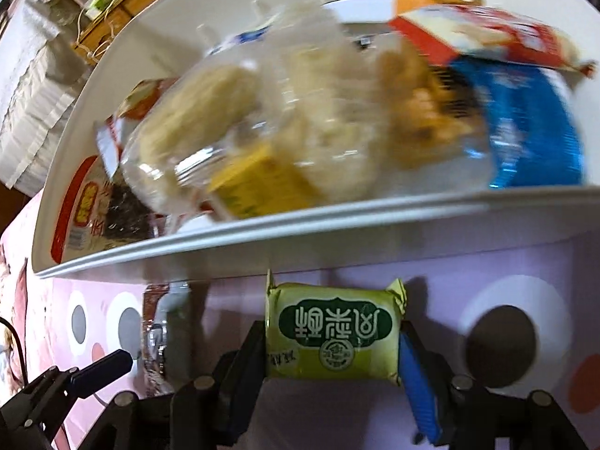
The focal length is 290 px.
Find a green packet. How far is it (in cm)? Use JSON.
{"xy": [321, 332], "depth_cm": 10.4}
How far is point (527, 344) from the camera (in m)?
0.10
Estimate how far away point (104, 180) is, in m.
0.14
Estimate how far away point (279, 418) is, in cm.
12.8
